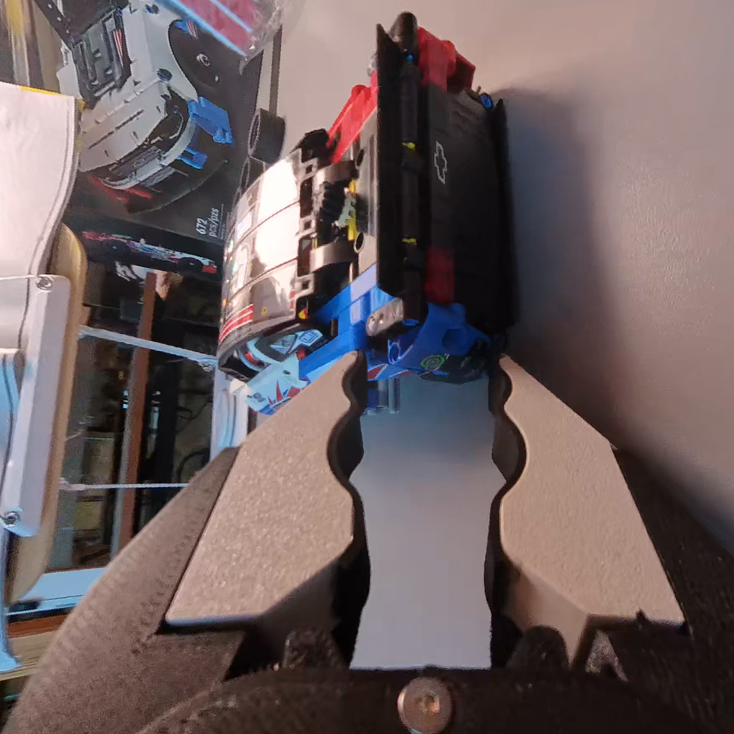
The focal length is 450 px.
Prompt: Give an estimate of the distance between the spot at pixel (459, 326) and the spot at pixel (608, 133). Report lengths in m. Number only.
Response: 0.071

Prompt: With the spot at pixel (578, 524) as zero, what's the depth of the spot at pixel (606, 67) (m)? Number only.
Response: 0.062

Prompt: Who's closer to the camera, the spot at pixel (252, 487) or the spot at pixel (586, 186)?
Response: spot at pixel (252, 487)

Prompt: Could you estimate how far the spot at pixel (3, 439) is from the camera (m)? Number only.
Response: 0.397

